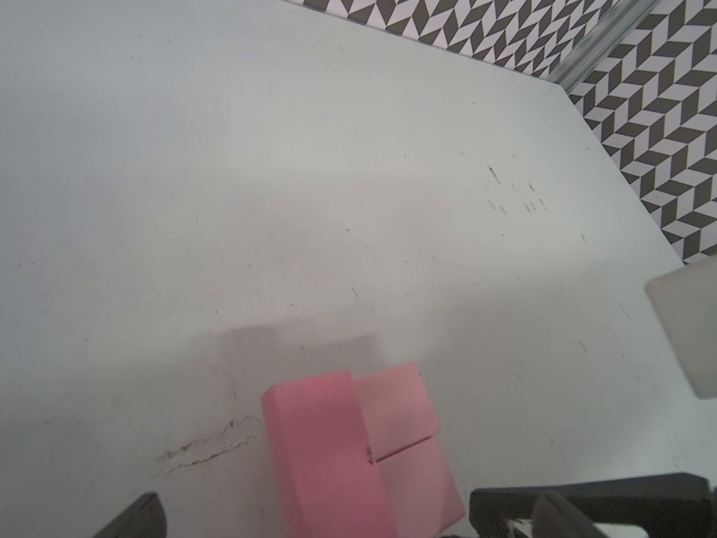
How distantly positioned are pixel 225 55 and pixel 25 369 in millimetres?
208

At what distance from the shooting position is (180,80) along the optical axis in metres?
0.216

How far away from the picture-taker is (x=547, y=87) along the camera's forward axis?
0.576 meters

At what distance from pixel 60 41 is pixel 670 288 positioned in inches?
10.64

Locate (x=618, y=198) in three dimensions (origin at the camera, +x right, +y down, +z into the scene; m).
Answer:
(0.326, -0.083, 0.494)

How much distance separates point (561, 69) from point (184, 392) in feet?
2.323

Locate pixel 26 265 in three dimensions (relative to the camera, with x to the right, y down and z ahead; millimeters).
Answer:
(-122, -1, 130)

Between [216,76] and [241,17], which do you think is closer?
[216,76]

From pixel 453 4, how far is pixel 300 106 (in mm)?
279

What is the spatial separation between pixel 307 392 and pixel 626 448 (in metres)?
0.256

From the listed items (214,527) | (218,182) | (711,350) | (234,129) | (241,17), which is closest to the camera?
(711,350)

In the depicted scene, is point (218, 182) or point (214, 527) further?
point (218, 182)

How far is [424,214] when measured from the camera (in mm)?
271

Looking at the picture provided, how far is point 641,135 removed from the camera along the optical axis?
1.898 feet

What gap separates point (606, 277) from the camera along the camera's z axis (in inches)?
14.51

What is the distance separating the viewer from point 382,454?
135 millimetres

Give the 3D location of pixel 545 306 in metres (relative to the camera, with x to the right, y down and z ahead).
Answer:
(0.143, 0.028, 0.292)

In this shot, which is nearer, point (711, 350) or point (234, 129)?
point (711, 350)

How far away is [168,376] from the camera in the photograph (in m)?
0.135

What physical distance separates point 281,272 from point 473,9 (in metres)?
0.422

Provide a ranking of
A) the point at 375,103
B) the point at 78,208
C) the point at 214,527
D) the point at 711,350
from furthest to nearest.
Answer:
the point at 375,103
the point at 78,208
the point at 214,527
the point at 711,350

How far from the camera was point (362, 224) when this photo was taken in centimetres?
23.2

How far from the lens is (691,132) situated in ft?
1.764
